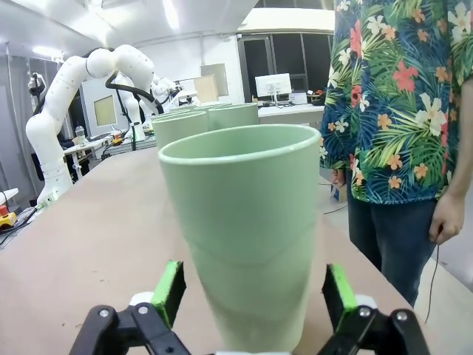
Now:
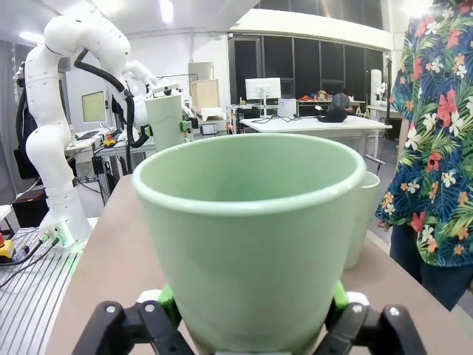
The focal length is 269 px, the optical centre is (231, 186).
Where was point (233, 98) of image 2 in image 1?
[247, 97]
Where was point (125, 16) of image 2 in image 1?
[132, 26]
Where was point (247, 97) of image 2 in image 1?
[259, 95]
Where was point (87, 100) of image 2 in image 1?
[99, 105]
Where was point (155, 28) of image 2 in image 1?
[163, 35]
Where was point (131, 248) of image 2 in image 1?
[88, 197]
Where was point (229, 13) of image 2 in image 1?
[233, 14]
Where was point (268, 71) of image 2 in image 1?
[280, 68]
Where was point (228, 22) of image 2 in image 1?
[234, 23]
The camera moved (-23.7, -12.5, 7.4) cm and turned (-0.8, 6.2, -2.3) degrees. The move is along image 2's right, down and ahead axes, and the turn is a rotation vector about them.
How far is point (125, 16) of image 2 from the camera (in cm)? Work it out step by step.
Same point in image 1: (132, 26)
Lens distortion: too large to triangulate
Estimated depth ≈ 343.1 cm
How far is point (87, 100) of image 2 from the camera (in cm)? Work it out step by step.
Same point in image 1: (99, 105)
Lens distortion: too large to triangulate
Estimated depth ≈ 254.0 cm
